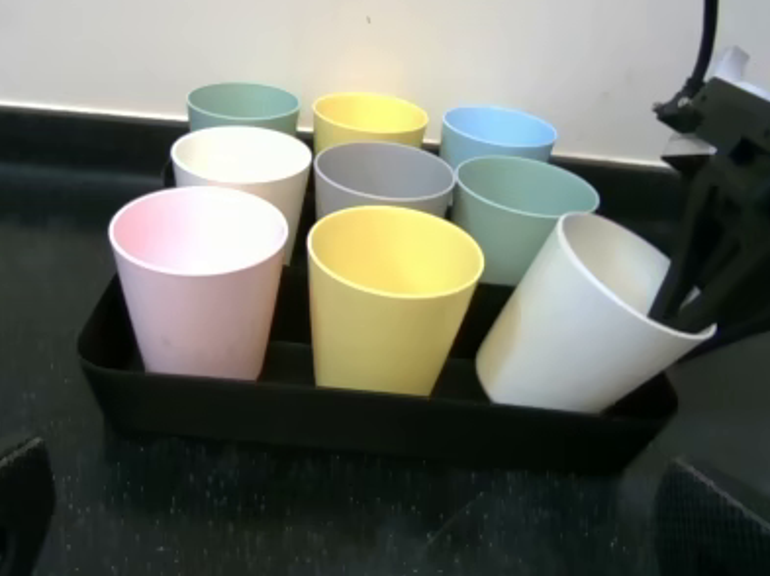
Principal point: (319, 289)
Give three numbers, x, y, z, in centimeters: the position of the white cup relative to the camera, with axes x right, y down, z forward. -> (10.1, 1.1, 24.6)
